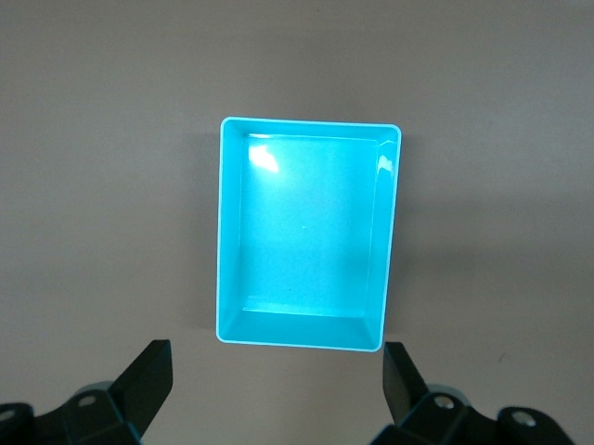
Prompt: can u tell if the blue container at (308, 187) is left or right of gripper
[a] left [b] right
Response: b

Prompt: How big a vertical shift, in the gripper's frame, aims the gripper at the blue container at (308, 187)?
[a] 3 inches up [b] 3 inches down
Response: a

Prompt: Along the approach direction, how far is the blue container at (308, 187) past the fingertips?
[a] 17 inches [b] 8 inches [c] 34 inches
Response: a

